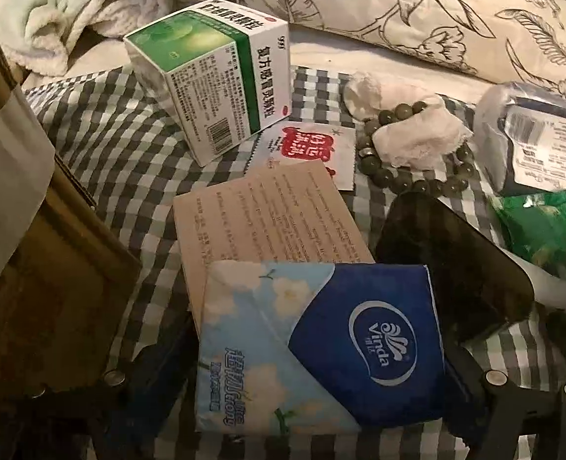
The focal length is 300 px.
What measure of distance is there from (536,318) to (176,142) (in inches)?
10.14

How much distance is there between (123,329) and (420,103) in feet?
0.69

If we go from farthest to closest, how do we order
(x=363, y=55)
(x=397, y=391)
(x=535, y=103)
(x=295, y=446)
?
(x=363, y=55) > (x=535, y=103) > (x=295, y=446) > (x=397, y=391)

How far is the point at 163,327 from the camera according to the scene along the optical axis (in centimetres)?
12.8

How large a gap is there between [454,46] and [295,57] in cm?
16.4

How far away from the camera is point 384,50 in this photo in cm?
28.0

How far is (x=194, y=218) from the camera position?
0.12 meters

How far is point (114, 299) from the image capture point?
122mm

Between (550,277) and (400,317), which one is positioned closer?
(400,317)

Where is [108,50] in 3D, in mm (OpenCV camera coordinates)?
(-252, -254, 324)

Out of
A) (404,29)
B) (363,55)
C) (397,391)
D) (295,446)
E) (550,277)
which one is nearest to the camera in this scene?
(397,391)

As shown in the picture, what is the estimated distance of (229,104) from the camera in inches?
6.45

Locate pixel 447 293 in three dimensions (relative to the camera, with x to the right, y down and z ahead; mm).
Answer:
(62, 24, 100)

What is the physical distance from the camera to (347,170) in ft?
0.57

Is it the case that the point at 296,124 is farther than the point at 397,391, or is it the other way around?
the point at 296,124

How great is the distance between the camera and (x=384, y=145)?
0.17 metres

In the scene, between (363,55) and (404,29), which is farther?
(363,55)

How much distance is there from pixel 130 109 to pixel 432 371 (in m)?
0.27

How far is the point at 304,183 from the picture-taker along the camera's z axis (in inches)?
5.10

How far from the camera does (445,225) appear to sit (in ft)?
0.34

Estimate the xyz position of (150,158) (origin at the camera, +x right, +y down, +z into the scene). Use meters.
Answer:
(-0.091, -0.049, 0.189)

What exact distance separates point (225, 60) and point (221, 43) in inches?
0.40
